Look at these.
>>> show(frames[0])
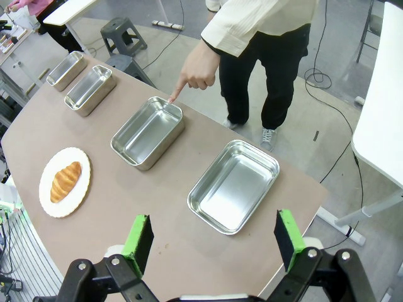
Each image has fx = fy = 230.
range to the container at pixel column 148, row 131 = 0.613 m
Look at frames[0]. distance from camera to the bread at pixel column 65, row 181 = 0.561 m
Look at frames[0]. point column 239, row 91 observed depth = 1.220 m
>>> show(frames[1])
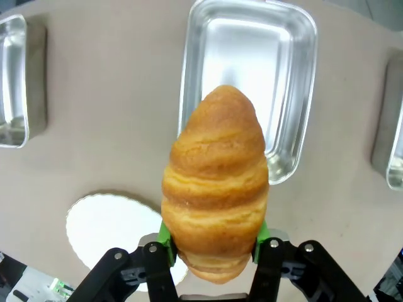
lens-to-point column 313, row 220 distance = 0.315 m
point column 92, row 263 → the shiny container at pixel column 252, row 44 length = 0.447 m
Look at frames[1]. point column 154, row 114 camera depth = 0.277 m
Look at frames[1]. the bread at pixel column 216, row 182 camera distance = 0.109 m
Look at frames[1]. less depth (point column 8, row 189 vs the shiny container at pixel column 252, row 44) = the shiny container at pixel column 252, row 44
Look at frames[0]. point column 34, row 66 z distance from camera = 2.779 m
